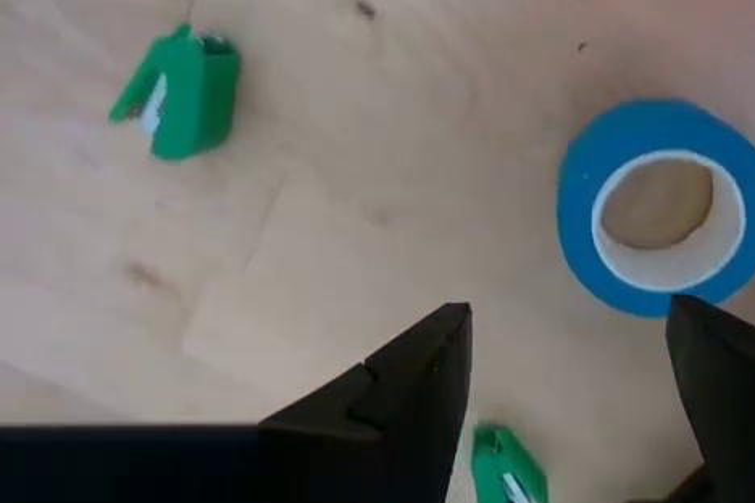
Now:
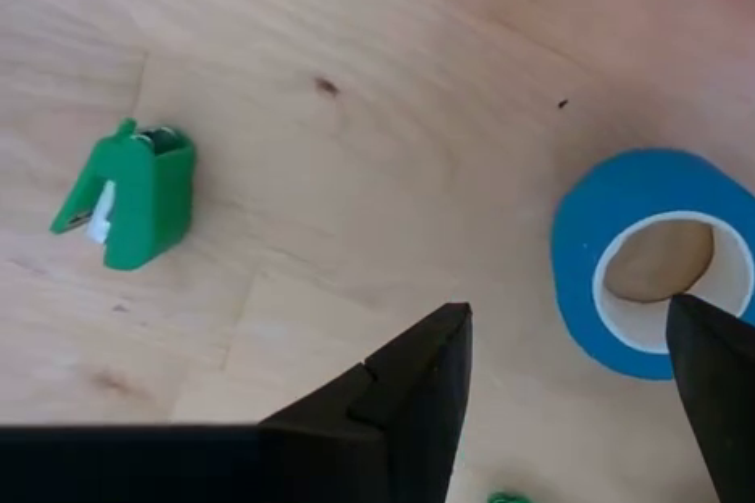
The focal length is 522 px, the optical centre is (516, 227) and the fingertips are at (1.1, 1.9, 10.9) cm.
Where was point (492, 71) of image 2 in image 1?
[520, 10]
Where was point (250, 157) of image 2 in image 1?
[289, 70]
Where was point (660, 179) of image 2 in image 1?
[666, 121]
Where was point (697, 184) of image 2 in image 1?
[700, 128]
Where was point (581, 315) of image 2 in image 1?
[580, 245]
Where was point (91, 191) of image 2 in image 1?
[145, 84]
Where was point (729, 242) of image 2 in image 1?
[726, 189]
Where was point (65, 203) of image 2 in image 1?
[122, 94]
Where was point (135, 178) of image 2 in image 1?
[186, 77]
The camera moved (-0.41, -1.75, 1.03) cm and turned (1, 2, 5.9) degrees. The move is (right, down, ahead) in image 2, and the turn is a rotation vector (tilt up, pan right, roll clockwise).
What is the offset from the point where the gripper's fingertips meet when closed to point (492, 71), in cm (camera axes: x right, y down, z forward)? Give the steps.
Same point in image 1: (520, 10)
Lens distortion: small
Corrected for the turn = (520, 10) rotated by (-1, -2, -5.9) degrees = (480, 22)
Parallax in y = 22 − 71 = -49 px
Pixels from centre = 22 − 227 = -205 px
Depth = (focal length × move down − pixels from centre × move ahead) ÷ parallax = (522 × (-1.75) − (-205) × 1.03) ÷ (-49) = (-913.5 − (-211.15)) ÷ (-49) = -702.35 ÷ (-49) = 14.3 cm
Right of the camera = (x − centre x) × depth ÷ focal length = (492 − 516) × 14.3 ÷ 522 = -0.7 cm
Down from the camera = (y − centre y) × depth ÷ focal length = (71 − 227) × 14.3 ÷ 522 = -4.3 cm
From the fingertips = (right, down, depth) − fingertips = (-0.7, -4.3, 14.3) − (1.1, 1.9, 10.9) = (-1.8, -6.2, 3.4) cm
Between the fingers? no
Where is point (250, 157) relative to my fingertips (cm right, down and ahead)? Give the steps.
Same point in image 1: (289, 70)
Lens distortion: small
Corrected for the turn = (289, 70) rotated by (-1, -2, -5.9) degrees = (253, 103)
Parallax in y = 103 − 157 = -54 px
Pixels from centre = 103 − 227 = -124 px
Depth = (focal length × move down − pixels from centre × move ahead) ÷ parallax = (522 × (-1.75) − (-124) × 1.03) ÷ (-54) = (-913.5 − (-127.72)) ÷ (-54) = -785.78 ÷ (-54) = 14.6 cm
Right of the camera = (x − centre x) × depth ÷ focal length = (250 − 516) × 14.6 ÷ 522 = -7.4 cm
Down from the camera = (y − centre y) × depth ÷ focal length = (157 − 227) × 14.6 ÷ 522 = -2.0 cm
From the fingertips = (right, down, depth) − fingertips = (-7.4, -2.0, 14.6) − (1.1, 1.9, 10.9) = (-8.5, -3.9, 3.7) cm
Between the fingers? no
